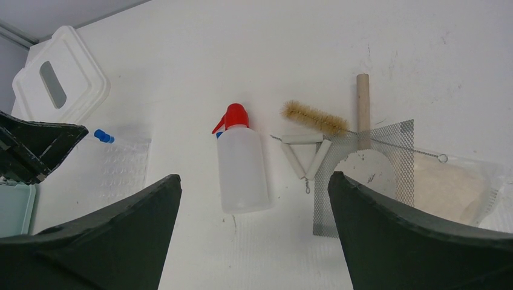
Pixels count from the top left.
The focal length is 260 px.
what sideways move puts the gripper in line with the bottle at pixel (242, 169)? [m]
left: 0.017 meters

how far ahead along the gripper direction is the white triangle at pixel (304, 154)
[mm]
about 134 millimeters

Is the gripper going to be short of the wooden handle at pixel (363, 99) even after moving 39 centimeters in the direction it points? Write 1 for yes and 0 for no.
0

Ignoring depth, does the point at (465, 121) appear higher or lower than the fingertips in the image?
higher

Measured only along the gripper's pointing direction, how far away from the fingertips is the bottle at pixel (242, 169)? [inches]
about 4.1 inches

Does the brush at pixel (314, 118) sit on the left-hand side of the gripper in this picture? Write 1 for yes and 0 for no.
0

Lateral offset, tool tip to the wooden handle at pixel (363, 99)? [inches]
right: 5.1 inches

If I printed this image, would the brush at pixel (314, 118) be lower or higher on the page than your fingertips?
higher

